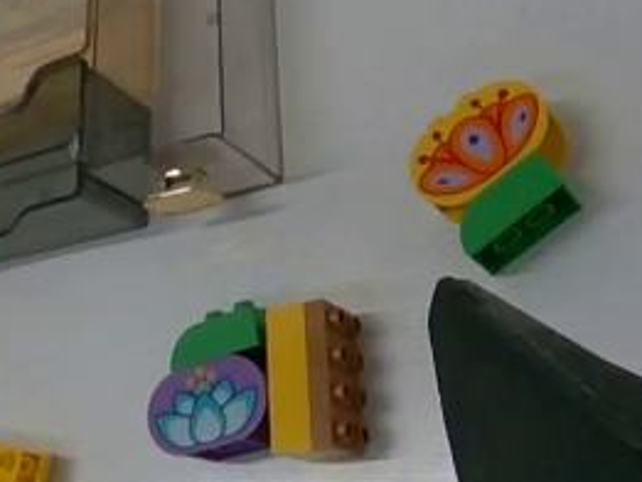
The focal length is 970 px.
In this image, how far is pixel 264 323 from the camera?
1.450 ft

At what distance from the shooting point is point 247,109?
47.8cm

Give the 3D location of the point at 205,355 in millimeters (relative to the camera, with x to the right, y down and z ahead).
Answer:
(-54, 52, 441)

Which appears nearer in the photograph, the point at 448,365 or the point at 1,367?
the point at 448,365

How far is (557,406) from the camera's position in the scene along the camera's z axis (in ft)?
0.34

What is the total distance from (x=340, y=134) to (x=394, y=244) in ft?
0.22

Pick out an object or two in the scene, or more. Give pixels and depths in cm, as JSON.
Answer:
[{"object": "green brick", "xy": [517, 212], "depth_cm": 39.3}, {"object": "yellow brick", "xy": [1, 473], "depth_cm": 49.0}, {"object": "yellow-brown brick", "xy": [316, 377], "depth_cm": 41.3}]

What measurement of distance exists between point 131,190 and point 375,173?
0.399ft

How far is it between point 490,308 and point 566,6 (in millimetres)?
343

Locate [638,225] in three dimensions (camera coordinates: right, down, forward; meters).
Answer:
(0.125, -0.007, 0.405)

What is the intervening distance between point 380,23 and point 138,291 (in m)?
0.19

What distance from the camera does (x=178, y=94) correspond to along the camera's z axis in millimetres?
533

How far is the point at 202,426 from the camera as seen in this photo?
43.1 cm

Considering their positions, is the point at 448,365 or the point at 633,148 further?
the point at 633,148

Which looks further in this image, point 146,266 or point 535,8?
point 146,266

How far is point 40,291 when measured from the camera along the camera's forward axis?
1.764 feet

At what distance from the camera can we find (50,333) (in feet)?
1.73

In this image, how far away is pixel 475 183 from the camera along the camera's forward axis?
0.41 meters
